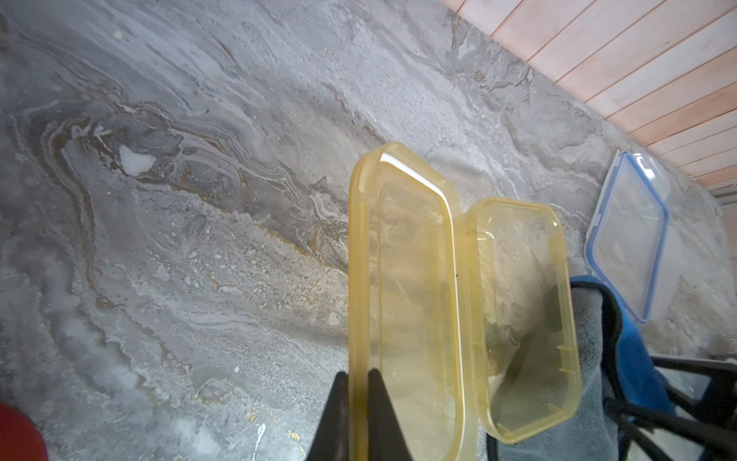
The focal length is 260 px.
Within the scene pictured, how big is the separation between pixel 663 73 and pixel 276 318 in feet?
2.105

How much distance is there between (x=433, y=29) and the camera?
312 mm

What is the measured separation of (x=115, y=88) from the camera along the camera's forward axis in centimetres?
18.3

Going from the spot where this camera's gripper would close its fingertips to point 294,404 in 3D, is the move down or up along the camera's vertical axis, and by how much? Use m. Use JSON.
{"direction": "down", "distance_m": 0.067}

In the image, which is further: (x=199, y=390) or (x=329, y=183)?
(x=329, y=183)

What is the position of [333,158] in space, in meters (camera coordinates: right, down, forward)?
(-0.026, -0.066, 0.237)

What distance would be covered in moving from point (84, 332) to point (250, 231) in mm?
110

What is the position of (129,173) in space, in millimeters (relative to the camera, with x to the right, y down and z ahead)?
(-160, -41, 178)

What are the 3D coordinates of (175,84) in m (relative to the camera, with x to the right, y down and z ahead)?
(-0.142, -0.108, 0.197)

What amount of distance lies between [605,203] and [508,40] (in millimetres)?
265

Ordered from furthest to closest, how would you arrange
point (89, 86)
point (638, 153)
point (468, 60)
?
point (638, 153), point (468, 60), point (89, 86)

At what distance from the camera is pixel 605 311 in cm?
27.4

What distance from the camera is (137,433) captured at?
15.9cm

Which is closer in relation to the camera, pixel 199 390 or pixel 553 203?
pixel 199 390

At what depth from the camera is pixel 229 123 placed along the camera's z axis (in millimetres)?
208

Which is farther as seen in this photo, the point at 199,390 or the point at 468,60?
the point at 468,60

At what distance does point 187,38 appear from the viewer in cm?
20.6

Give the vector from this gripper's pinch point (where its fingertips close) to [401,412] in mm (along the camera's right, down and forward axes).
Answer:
(30, 78, 105)

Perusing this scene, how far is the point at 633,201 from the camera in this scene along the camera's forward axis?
41.7 centimetres

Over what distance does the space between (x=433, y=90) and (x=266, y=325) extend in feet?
0.936

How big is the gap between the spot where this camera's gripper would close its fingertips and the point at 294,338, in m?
0.120

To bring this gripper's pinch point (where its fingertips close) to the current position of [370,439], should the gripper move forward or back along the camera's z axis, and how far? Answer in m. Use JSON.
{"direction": "back", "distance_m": 0.027}

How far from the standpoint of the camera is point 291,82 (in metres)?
0.233

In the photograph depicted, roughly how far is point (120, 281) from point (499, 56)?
0.467 m

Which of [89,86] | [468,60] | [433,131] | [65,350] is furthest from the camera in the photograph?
[468,60]

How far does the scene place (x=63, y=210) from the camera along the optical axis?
6.40 inches

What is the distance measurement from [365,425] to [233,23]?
28.9 centimetres
